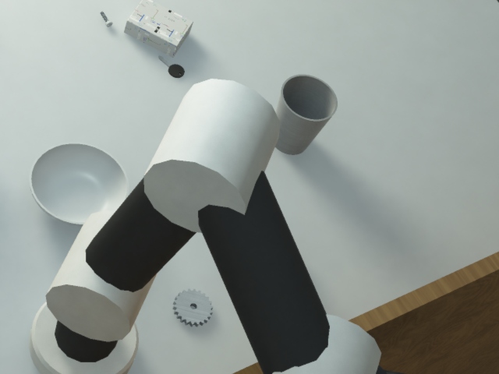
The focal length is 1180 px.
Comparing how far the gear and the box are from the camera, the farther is the box.
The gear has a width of 0.2ft.
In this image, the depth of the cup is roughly 6.0ft.
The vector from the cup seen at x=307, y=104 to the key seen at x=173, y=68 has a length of 0.7ft.
